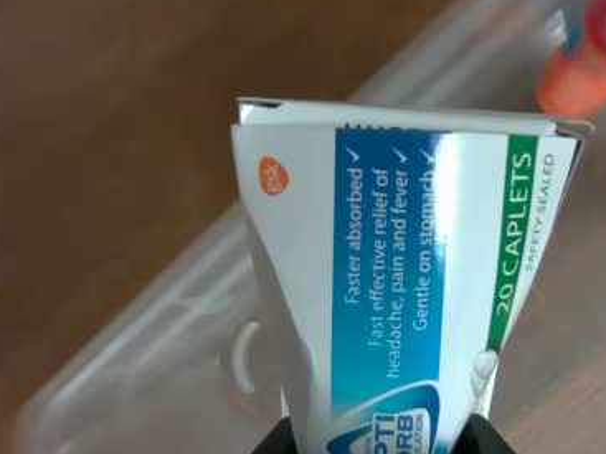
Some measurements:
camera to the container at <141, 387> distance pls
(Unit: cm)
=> 25.2 cm.
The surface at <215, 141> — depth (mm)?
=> 246 mm.
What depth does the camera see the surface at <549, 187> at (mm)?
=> 66 mm.
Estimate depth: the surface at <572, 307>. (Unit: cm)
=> 21.1 cm.
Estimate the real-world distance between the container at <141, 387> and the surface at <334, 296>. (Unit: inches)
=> 8.2 in.
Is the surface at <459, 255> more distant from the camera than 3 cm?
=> Yes.
